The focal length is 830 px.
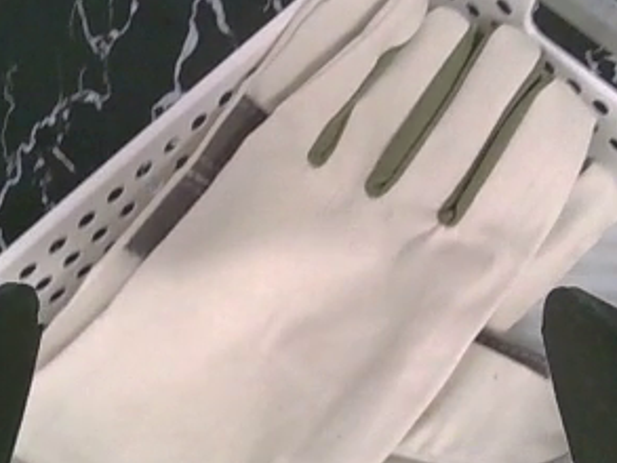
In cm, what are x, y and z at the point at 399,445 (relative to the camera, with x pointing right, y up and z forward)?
(3.3, -7.8, 30.6)

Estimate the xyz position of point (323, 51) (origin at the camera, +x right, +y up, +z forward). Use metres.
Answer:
(0.006, 0.073, 0.333)

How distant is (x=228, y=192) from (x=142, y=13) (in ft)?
0.551

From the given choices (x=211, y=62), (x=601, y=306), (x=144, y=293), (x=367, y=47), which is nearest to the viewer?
(x=601, y=306)

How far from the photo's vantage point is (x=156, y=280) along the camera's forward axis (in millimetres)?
308

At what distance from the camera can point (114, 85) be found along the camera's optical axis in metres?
0.424

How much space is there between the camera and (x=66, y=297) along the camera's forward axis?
0.348 meters

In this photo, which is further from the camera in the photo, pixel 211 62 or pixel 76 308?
pixel 211 62

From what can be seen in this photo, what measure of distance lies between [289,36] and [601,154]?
0.512 feet

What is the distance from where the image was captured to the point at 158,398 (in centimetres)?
30.8

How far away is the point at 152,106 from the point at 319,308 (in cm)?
15.4

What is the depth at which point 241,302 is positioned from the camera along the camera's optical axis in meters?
0.326

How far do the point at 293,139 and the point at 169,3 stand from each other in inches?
6.07

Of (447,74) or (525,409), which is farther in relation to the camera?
(447,74)

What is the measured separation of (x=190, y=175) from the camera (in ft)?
1.057

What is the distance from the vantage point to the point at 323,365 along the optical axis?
31.7cm

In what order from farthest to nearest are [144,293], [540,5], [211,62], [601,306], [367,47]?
[211,62] → [540,5] → [367,47] → [144,293] → [601,306]

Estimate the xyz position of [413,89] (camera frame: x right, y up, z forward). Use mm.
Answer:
(45, 60, 350)

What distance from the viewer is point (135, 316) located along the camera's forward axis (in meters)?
0.305

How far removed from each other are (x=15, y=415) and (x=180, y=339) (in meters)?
0.177

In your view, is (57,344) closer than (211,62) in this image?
Yes

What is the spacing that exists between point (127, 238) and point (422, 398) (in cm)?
12.7

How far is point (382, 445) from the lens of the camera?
0.977 feet
